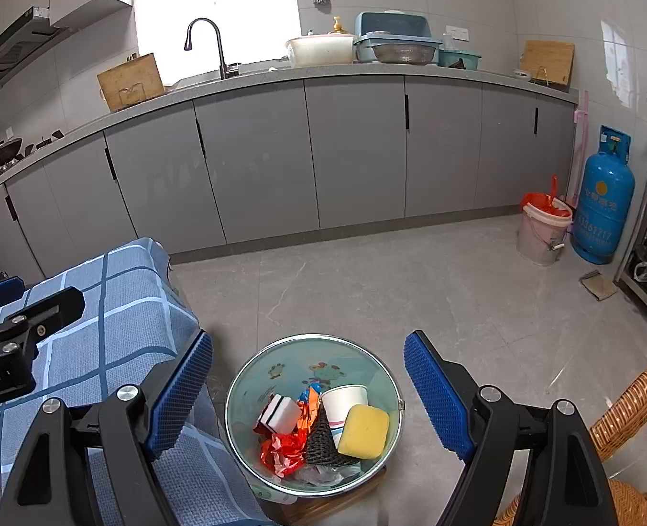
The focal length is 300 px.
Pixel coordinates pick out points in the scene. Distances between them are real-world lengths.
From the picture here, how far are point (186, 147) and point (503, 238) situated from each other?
4.894 ft

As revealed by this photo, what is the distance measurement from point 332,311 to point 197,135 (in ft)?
2.733

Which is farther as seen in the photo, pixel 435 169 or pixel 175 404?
pixel 435 169

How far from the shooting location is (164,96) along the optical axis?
0.862 metres

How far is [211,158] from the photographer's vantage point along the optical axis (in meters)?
1.051

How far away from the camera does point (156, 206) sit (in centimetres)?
111.6

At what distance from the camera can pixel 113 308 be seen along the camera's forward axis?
34.0 cm

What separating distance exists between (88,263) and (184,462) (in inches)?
18.50

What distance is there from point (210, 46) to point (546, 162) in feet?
6.511

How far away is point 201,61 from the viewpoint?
1.246 metres

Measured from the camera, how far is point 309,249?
1334 millimetres

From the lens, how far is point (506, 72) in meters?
1.445

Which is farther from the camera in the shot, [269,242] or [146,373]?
[269,242]

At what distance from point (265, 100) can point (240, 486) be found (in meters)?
1.114

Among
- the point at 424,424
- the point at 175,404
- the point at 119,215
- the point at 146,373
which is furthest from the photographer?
the point at 119,215

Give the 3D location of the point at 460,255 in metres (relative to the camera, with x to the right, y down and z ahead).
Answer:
(0.603, -0.031, 1.202)

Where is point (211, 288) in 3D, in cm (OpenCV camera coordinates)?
(-46.4, 10.9, 116.3)

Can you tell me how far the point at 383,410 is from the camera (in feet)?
1.177

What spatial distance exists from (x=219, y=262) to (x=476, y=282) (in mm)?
1117

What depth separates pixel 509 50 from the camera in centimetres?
134.4

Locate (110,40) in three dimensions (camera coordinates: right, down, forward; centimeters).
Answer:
(-121.6, -129.5, 99.7)

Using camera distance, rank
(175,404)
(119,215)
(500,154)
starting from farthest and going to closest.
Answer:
(500,154)
(119,215)
(175,404)

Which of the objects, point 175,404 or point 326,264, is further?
point 326,264
